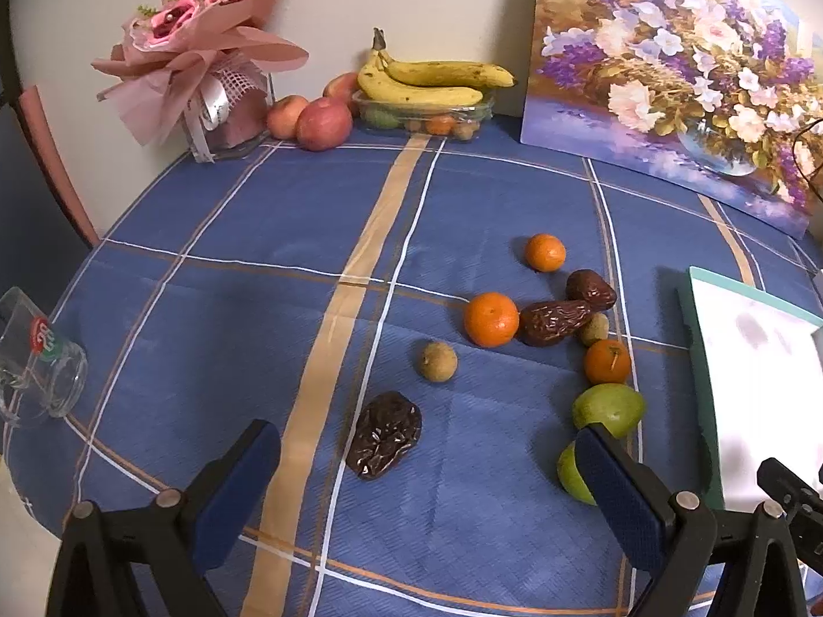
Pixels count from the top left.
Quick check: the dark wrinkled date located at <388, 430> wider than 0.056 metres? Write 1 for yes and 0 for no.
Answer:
0
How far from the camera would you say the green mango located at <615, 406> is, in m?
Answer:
about 0.195 metres
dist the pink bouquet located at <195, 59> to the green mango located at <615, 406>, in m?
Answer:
about 0.510 metres
